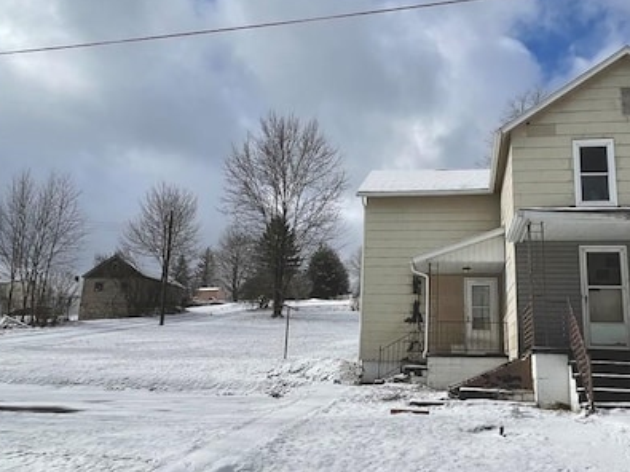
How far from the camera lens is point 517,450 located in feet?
20.4

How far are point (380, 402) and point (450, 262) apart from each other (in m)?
4.94

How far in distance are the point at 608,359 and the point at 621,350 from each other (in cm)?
98

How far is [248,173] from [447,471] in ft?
94.3

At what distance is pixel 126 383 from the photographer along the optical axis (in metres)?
14.7

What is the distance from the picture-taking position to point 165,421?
345 inches

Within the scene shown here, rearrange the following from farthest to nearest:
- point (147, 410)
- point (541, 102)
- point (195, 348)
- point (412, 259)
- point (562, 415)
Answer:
point (195, 348) > point (412, 259) > point (541, 102) > point (147, 410) > point (562, 415)

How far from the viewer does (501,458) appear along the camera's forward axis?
19.3 ft

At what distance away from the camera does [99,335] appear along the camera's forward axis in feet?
83.0

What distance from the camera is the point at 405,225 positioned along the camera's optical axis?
16500 mm

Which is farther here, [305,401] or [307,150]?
[307,150]

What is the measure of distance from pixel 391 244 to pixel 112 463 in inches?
448

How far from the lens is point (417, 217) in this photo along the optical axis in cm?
1646

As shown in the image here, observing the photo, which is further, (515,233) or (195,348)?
(195,348)

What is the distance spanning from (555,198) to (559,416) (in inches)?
226

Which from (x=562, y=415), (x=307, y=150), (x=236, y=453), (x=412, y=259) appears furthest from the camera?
(x=307, y=150)

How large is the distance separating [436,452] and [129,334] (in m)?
21.8

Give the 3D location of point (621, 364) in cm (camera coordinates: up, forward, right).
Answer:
(-249, 961, 592)

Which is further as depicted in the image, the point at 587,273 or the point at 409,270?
the point at 409,270

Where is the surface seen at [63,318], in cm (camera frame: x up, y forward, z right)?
(-520, 3587, -1560)

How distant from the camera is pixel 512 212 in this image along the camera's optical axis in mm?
12460

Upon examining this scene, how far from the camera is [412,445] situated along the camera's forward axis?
6492mm

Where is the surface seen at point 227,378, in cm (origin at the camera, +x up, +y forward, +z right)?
(-387, 1480, -230)
